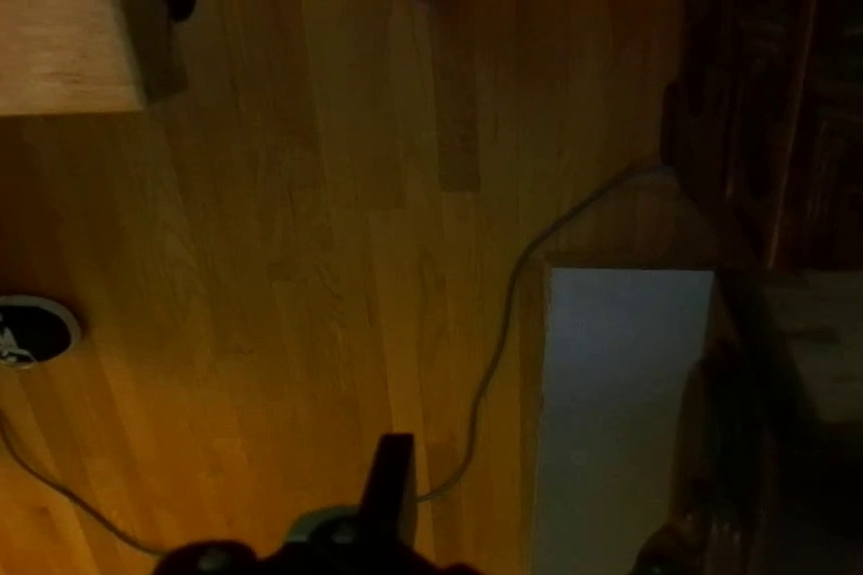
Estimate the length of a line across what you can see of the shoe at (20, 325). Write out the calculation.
Physical size ≈ 12.3 cm
Edges: (16, 295), (27, 366)
Size in the image = √((27 − 16)² + (366 − 295)²) = 72 px
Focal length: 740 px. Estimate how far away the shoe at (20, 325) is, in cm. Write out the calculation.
Depth = focal length × physical size / size in the image = 740 × 12.3 / 72 = 126.4 cm
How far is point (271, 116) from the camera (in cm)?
102.6
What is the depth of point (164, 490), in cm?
144.1
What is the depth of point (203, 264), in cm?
116.4
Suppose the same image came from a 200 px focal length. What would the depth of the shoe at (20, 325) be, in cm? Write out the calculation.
Depth = focal length × physical size / size in the image = 200 × 12.3 / 72 = 34.2 cm
